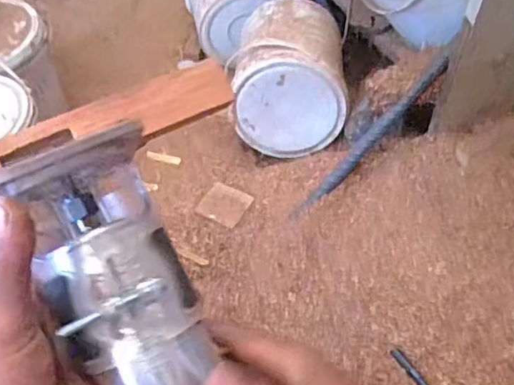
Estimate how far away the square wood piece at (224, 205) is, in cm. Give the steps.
Edges: (204, 195), (244, 214)
Physical span ≈ 6.9 cm
Apparent span = √((244 - 204)² + (214 - 195)²) = 44 px
Focal length ≈ 550 px
Distance from the camera = focal length × physical span / apparent span = 550 × 6.9 / 44 = 86.2 cm
